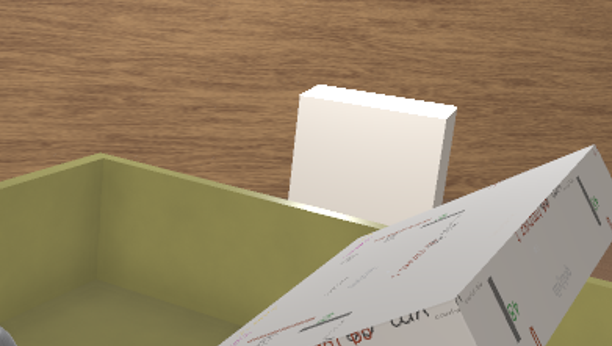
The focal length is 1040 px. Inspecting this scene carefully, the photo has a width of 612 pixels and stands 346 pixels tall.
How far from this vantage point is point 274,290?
34.45 inches

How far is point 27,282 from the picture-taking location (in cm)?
86.6

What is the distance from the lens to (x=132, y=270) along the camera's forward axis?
93.8cm

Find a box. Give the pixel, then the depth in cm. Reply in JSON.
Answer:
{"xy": [401, 324], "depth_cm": 47.3}

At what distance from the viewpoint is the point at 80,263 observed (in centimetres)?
93.1

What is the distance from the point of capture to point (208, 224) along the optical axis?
89.2 cm

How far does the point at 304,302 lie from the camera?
2.072 ft
